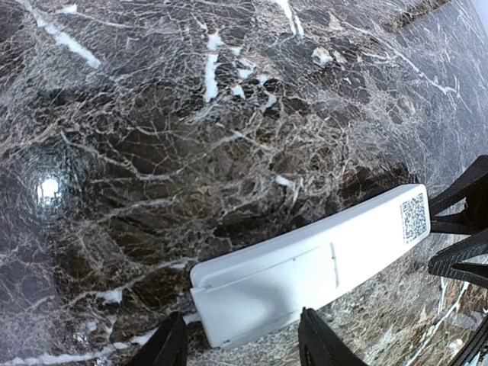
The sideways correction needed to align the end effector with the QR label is 4.0 inches right.
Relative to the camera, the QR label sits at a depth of 5.1 inches.
